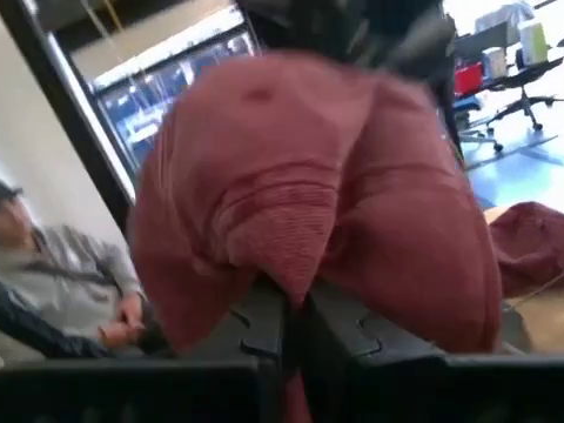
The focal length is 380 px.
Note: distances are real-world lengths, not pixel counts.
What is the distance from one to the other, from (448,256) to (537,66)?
2.853m

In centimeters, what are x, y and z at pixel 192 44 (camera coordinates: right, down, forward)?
(-78.1, -144.5, 323.5)

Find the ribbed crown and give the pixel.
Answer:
[313,187]

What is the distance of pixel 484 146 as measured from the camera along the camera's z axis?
3443mm

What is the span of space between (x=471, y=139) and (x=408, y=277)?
389.2cm

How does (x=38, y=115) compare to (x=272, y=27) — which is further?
(x=38, y=115)

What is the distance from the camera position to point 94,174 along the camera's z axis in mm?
652

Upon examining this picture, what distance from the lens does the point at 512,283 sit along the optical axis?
67.4cm

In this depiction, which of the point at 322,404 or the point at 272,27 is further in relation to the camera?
the point at 272,27

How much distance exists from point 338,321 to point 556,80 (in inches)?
165.09

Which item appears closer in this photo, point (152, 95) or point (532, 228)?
point (532, 228)

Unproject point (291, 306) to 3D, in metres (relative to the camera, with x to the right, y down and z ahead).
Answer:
(0.002, 0.021, 0.087)

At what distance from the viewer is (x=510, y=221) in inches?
29.76

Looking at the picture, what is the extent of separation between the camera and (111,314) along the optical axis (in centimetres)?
153.0

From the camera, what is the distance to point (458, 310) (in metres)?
0.108

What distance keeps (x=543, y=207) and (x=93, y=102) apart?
3466 millimetres

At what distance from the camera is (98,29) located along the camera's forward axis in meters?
3.092

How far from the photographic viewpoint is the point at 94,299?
5.016ft
